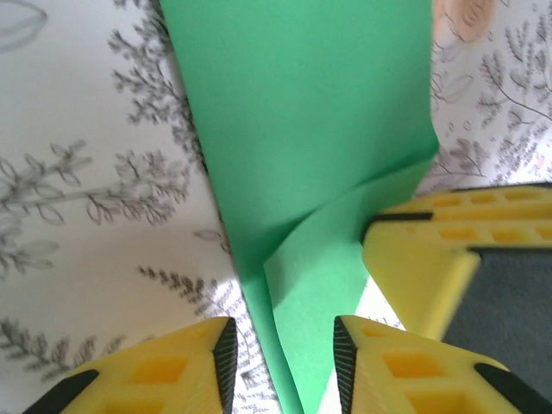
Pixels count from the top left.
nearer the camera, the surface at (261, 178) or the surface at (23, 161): The surface at (23, 161).
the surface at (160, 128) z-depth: 76 mm.
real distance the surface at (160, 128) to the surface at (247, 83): 24 mm.
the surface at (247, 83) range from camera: 83 mm.
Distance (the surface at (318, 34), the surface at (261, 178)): 42 mm.
